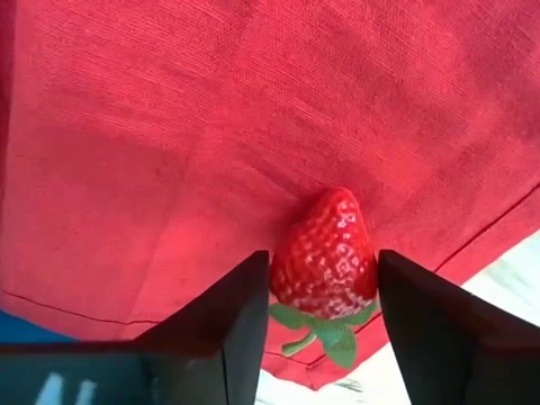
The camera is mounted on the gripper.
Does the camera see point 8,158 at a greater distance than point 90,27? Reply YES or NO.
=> YES
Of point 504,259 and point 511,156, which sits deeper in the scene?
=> Point 504,259
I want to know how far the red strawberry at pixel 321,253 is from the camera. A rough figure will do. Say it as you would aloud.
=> Ninety-six millimetres
